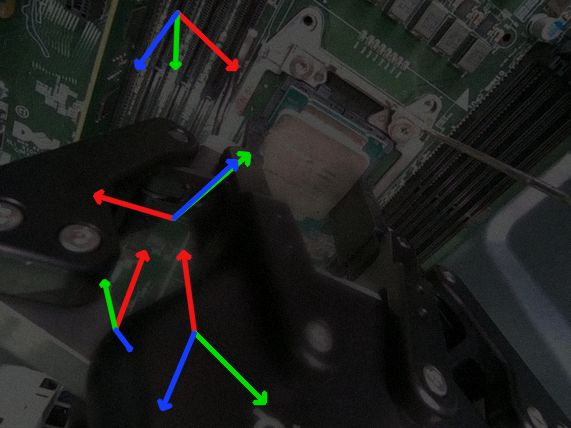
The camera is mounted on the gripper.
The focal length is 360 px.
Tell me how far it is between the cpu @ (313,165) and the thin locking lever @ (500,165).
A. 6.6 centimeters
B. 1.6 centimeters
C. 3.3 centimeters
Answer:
A
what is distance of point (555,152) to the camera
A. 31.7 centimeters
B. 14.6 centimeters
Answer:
B
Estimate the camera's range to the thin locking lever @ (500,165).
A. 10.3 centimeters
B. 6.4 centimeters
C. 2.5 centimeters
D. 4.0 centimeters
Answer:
A
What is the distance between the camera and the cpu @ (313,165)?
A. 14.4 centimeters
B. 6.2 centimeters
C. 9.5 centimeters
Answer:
A
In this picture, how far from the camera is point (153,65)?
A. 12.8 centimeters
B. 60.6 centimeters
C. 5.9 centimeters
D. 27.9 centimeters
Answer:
A
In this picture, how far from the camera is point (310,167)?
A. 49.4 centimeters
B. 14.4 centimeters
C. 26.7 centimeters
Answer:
B
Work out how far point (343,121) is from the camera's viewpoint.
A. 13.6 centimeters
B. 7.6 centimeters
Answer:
A
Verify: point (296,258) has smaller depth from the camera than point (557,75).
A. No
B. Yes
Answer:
B
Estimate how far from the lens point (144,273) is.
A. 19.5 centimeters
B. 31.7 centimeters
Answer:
A
